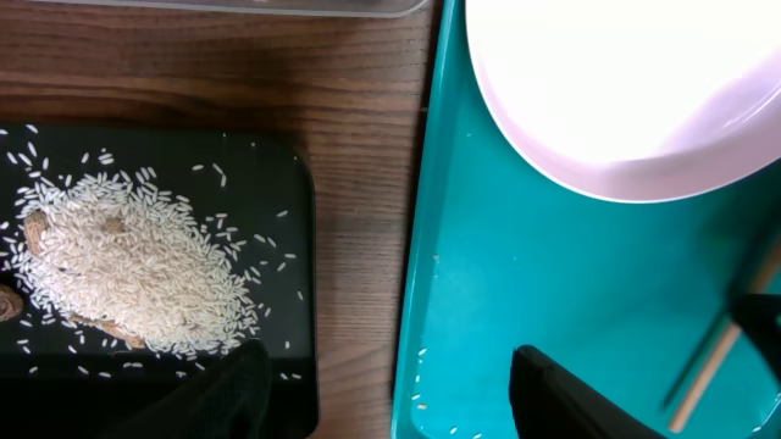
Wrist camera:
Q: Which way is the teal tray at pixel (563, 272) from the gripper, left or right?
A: right
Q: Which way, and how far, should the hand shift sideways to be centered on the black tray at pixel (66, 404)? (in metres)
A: left: 0.202
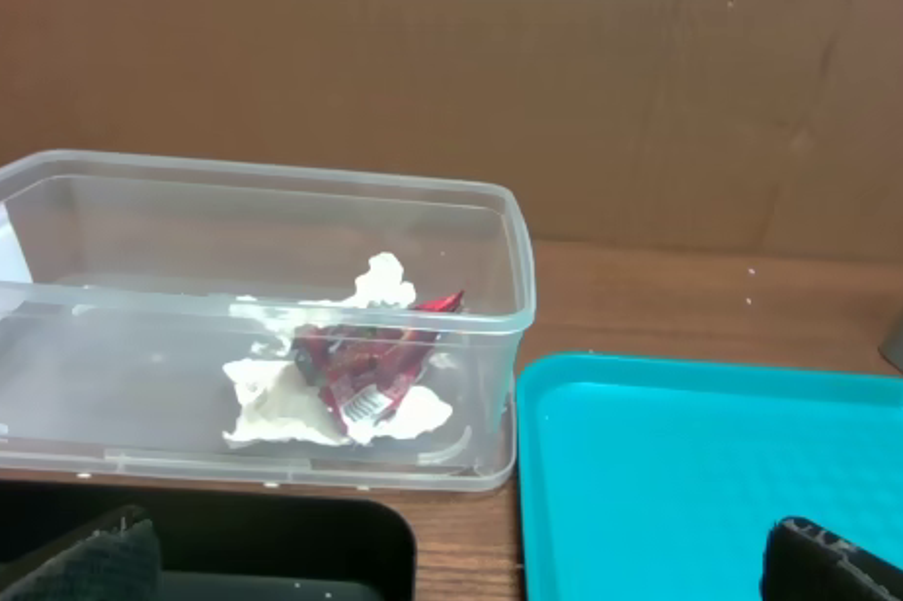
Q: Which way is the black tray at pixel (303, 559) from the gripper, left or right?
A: left
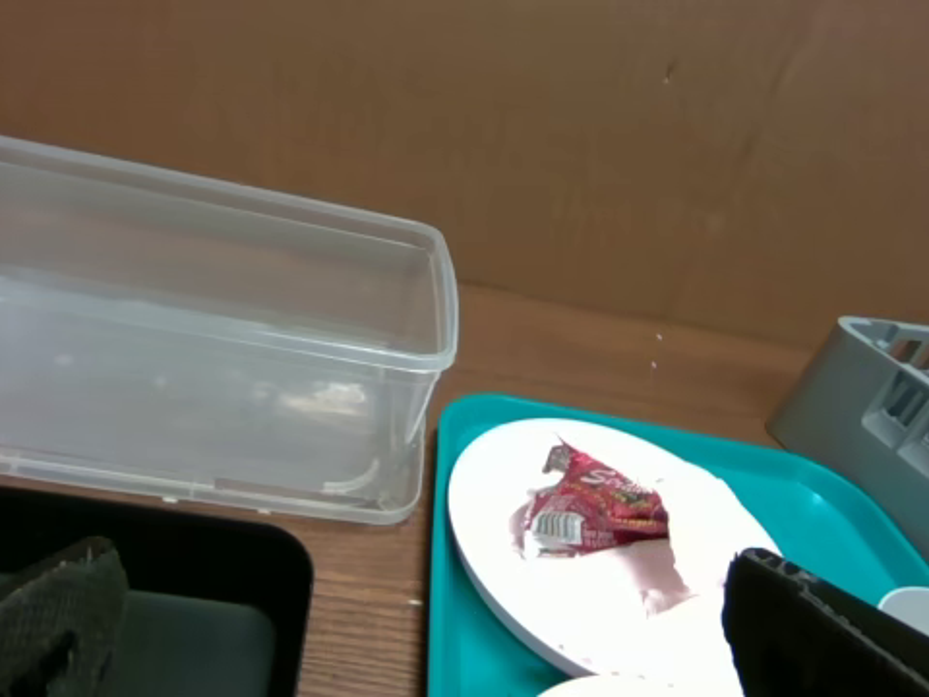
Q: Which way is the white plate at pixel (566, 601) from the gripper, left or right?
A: right
